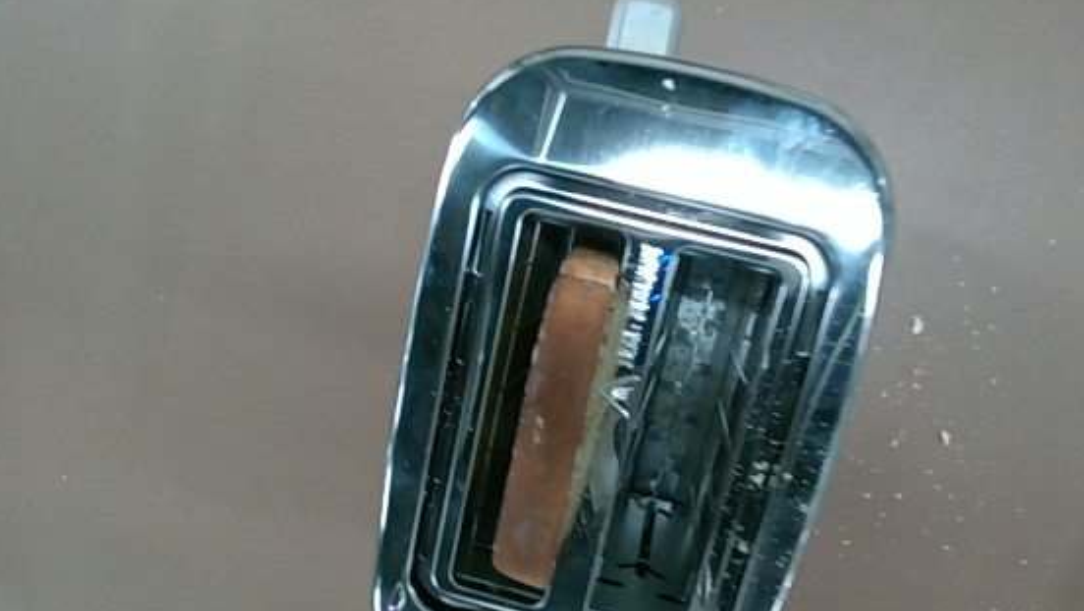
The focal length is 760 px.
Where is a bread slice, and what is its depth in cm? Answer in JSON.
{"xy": [584, 317], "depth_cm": 22.2}
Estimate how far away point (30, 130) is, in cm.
45.8
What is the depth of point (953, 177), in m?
0.399
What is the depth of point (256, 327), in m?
0.466
